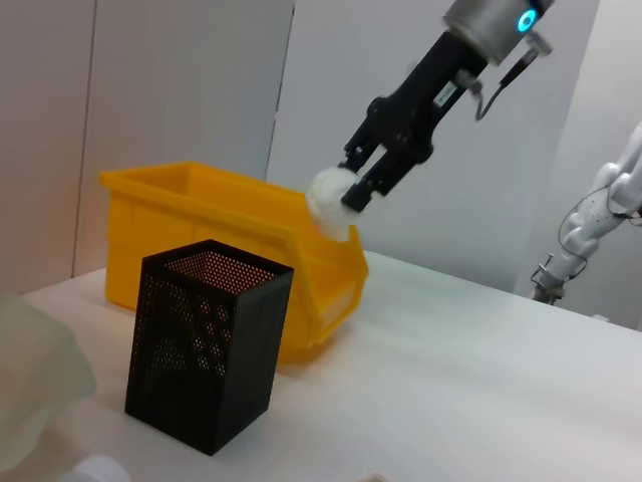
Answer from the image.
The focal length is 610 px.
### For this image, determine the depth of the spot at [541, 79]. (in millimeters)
Approximately 798mm.

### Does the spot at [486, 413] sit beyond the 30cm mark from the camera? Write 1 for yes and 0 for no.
1

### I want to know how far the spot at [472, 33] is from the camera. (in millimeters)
I'd say 425mm.

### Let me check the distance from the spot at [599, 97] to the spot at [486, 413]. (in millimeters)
It comes to 2179mm.

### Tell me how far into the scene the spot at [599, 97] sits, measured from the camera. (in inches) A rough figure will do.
Roughly 92in from the viewpoint.

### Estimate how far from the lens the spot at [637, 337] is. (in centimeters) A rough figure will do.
Looks like 75cm.

